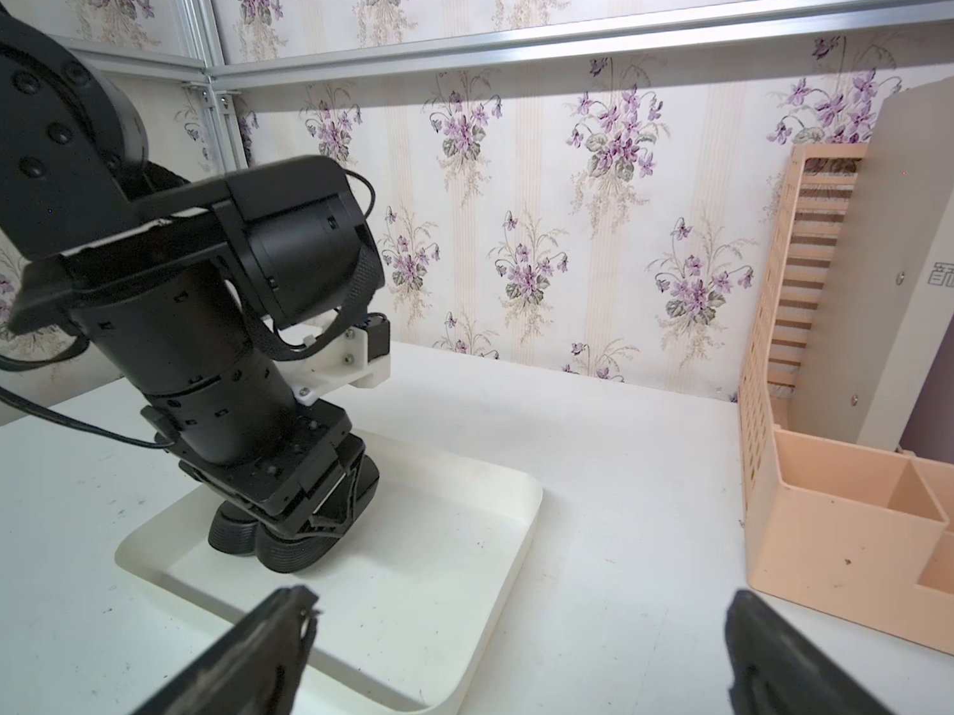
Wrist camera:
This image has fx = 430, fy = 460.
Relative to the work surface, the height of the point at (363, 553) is 0.0 inches.
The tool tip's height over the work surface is 7.3 inches.
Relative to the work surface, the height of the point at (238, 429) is 5.7 inches.
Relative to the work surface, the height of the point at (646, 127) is 11.6 inches.
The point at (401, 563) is 0.0 inches above the work surface.
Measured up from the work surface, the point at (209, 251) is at 9.2 inches.
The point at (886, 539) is 2.9 inches above the work surface.
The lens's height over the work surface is 10.6 inches.
